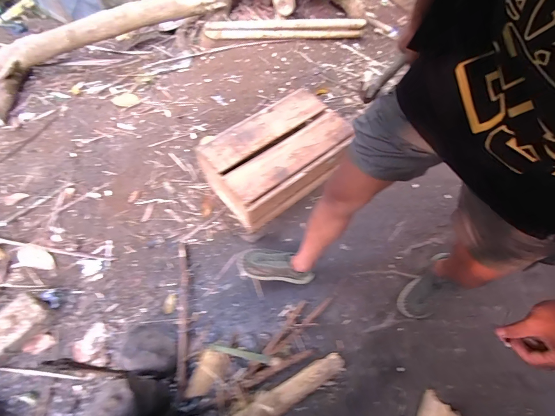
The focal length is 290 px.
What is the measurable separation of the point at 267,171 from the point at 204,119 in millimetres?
593

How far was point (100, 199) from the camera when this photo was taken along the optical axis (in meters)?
1.202

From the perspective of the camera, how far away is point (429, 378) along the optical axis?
90.9 centimetres

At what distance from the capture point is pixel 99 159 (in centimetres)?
131.9

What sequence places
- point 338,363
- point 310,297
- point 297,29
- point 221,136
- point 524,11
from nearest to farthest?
point 524,11 → point 338,363 → point 310,297 → point 221,136 → point 297,29

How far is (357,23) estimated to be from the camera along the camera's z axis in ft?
5.657

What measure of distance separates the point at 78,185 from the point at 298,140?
37.12 inches

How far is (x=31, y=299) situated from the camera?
0.911m

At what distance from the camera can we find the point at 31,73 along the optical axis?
5.297ft

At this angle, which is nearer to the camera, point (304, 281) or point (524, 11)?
point (524, 11)

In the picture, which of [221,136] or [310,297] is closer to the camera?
[310,297]

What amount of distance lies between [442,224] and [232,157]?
2.837 feet

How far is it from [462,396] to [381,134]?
868mm

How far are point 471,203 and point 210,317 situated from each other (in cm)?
81.6

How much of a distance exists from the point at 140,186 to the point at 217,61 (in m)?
0.917

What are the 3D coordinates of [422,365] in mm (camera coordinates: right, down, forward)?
(464, 503, 927)

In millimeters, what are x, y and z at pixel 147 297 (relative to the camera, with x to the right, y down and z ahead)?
(-448, 308, 1000)

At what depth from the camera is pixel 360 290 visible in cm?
103.4

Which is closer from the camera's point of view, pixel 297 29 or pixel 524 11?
pixel 524 11

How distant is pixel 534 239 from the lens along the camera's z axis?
0.469m

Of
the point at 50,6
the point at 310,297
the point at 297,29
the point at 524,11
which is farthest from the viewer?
the point at 50,6

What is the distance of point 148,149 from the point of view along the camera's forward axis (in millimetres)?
1340

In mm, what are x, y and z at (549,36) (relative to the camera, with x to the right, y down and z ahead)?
(215, -136, 229)
